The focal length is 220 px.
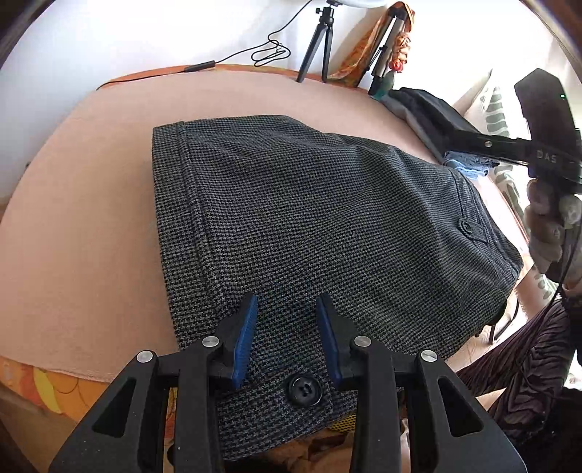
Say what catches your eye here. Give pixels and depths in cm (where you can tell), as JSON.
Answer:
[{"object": "black button", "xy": [305, 390], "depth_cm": 8.8}, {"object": "pink bed cover", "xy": [91, 218]}]

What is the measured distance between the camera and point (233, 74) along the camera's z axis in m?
0.339

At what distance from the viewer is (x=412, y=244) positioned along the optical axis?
0.480 ft

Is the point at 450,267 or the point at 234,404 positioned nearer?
the point at 234,404

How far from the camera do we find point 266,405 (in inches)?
3.21

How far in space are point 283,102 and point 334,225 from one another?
0.829 ft

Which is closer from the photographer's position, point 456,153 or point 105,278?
point 105,278

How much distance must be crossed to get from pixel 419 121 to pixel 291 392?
509mm

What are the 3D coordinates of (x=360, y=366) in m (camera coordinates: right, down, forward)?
(0.024, 0.041, 0.065)

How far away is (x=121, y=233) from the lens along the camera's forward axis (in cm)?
12.4

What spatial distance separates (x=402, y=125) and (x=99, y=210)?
52.9 cm

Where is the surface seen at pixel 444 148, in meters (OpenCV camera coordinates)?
(0.290, -0.178, 0.320)

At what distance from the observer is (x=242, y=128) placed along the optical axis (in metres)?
0.179

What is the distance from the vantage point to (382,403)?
0.045 metres

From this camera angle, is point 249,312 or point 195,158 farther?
point 195,158

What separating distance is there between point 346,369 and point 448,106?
65.7 cm

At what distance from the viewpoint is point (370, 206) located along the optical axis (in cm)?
16.3

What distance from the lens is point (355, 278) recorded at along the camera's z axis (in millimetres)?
127
